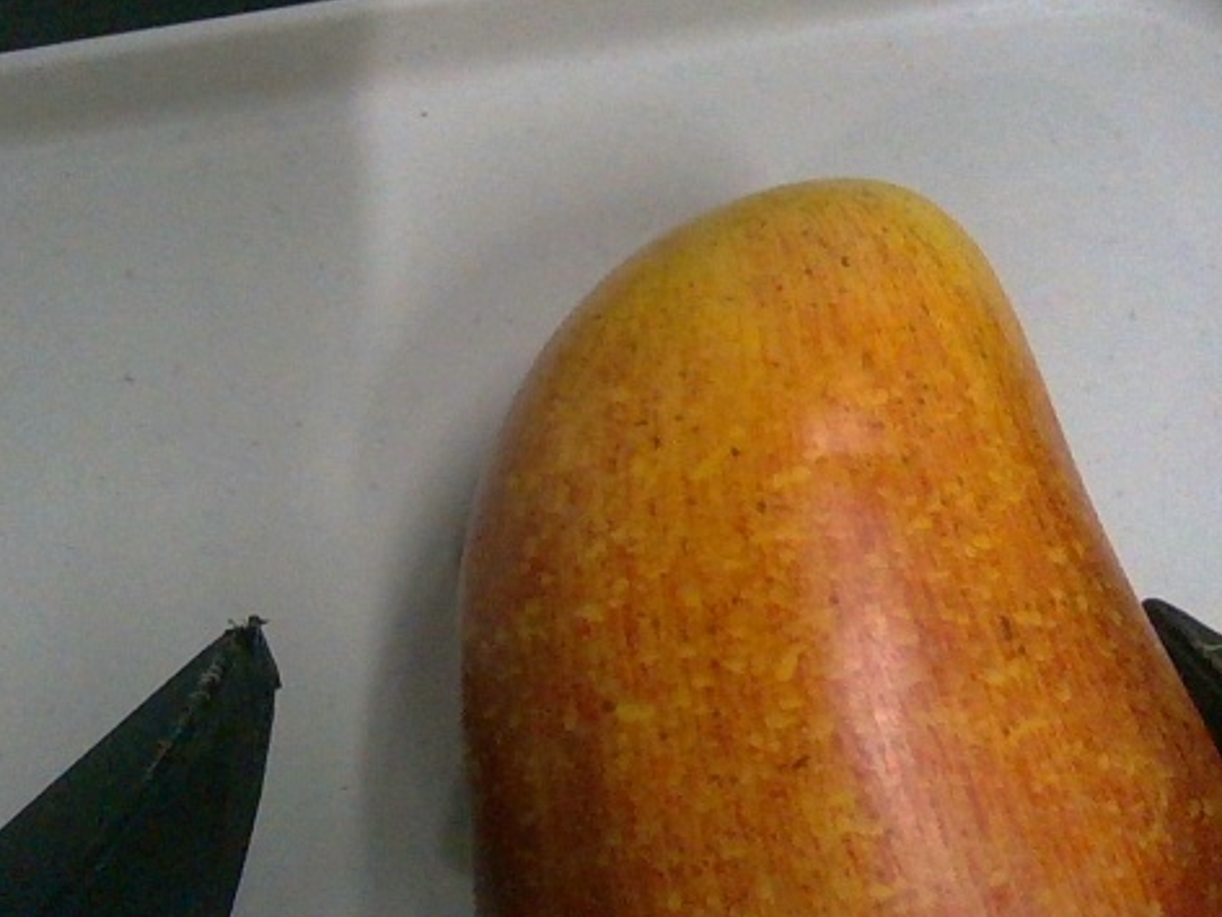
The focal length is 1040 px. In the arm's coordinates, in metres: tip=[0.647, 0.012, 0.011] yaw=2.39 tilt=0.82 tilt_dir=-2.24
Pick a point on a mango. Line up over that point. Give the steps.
Mango: at (834, 648)
Where the gripper would land: (692, 668)
Gap right in the picture ≈ 0.011 m
Gap up in the picture ≈ -0.001 m
Picture right, in the arm's axes = (cos(yaw), sin(yaw)) = (cos(2.39), sin(2.39)) = (-0.731, 0.683)
Picture up, in the arm's axes = (-sin(yaw), cos(yaw)) = (-0.683, -0.731)
Move = gap right * picture right + gap up * picture up = 0.011 * (-0.731, 0.683) + (-0.001) * (-0.683, -0.731) = (-0.007, 0.008) m
New position = tip + move = (0.647, 0.012) + (-0.007, 0.008) = (0.640, 0.020) m
Length of the move = sqrt((-0.007)^2 + 0.008^2) = 0.011 m
Lined up before the move (within 0.02 m)? 0.011 < 0.02, so yes
